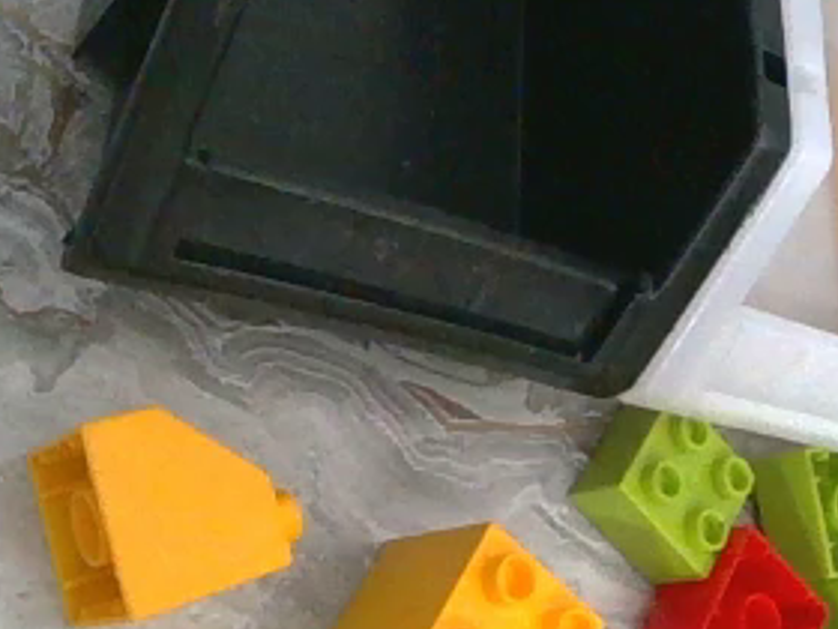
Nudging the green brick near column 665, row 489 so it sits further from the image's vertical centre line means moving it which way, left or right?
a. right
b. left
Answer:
a. right
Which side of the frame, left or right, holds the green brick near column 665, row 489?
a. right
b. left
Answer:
a. right
